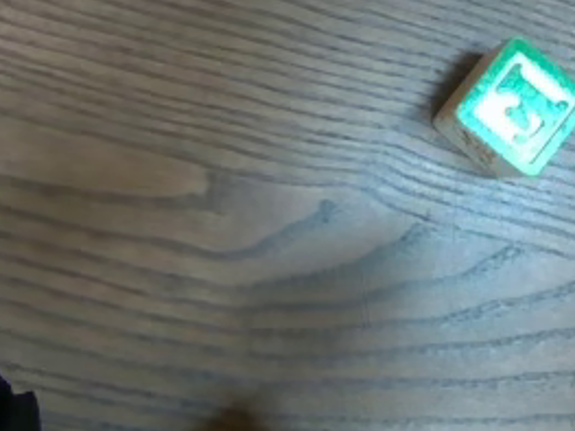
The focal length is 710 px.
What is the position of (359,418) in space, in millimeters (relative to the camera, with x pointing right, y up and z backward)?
(23, -64, -228)

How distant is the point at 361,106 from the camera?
22.5 cm

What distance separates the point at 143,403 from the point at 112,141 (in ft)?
0.267

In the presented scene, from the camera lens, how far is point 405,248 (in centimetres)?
22.6

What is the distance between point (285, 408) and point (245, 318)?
31 millimetres

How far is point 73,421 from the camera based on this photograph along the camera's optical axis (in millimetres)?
229

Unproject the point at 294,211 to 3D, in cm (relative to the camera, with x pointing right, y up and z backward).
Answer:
(0.3, 0.2, -22.6)

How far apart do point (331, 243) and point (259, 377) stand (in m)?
0.047

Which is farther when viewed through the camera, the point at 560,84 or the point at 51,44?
the point at 51,44

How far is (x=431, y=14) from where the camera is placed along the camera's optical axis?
0.224 metres

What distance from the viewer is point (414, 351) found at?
227 millimetres

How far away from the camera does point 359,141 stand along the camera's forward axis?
225mm

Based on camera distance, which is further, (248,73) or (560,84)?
(248,73)

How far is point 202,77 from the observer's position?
8.87 inches

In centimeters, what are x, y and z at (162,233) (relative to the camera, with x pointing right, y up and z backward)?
(-3.8, -0.5, -22.7)

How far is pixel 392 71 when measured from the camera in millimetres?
225

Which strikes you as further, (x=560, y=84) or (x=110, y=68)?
(x=110, y=68)

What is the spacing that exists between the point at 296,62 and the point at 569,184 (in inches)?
3.85

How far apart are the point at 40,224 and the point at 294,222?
0.254 ft

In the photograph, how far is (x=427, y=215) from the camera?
0.226 m
